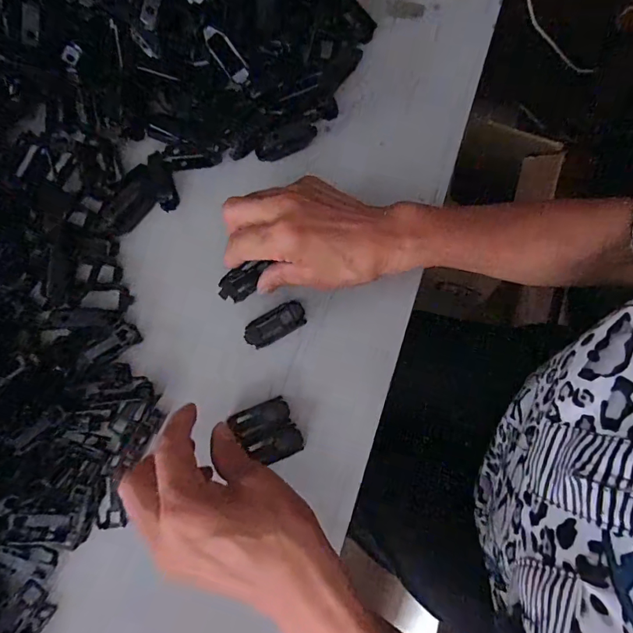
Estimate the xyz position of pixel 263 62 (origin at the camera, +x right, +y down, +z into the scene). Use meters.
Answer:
(-0.045, -0.218, 0.371)

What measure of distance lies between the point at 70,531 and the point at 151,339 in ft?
0.478

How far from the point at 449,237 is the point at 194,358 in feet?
0.703

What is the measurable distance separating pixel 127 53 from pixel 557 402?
0.406 metres

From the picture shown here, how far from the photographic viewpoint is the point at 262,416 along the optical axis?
340 mm

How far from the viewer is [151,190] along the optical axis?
1.218ft

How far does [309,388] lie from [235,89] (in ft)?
0.851

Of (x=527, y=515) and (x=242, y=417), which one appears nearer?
(x=527, y=515)

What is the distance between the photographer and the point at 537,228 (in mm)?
312

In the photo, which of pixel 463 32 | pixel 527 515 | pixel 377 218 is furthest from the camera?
pixel 463 32

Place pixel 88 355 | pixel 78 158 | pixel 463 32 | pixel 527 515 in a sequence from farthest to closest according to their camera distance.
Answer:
pixel 463 32
pixel 78 158
pixel 88 355
pixel 527 515

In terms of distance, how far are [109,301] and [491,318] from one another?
0.390 m

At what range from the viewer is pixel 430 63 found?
40.7 cm

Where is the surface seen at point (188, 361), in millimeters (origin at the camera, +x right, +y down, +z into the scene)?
(-101, 36, 351)

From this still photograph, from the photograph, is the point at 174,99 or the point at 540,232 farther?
the point at 174,99

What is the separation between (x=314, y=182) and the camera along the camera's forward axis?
1.011 ft

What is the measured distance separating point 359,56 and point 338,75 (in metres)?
0.031

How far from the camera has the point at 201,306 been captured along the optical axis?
35.7 cm

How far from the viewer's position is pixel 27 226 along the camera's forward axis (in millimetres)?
359

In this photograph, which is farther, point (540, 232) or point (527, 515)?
point (540, 232)

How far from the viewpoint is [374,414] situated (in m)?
0.348

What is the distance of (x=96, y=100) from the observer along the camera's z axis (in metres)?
0.365

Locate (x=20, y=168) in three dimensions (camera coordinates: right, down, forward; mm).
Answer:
(-242, -122, 361)
